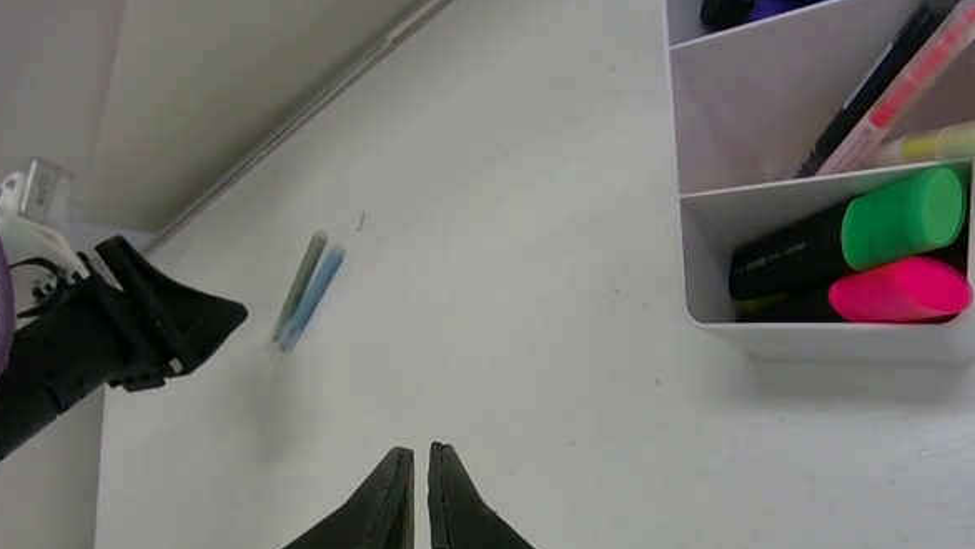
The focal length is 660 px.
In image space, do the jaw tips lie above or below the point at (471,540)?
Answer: above
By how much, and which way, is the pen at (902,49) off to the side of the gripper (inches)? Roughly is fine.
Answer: 6 in to the right
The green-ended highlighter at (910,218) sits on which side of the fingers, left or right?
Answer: right
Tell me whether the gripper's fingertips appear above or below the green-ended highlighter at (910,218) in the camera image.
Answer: below
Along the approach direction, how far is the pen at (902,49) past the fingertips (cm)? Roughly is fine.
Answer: approx. 13 cm
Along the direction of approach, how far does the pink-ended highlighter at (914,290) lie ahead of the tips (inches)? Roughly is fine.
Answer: approx. 3 in
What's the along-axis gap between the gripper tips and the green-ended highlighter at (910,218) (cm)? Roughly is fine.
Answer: approx. 8 cm
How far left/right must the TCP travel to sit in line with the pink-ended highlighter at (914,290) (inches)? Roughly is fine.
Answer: 6 in to the right
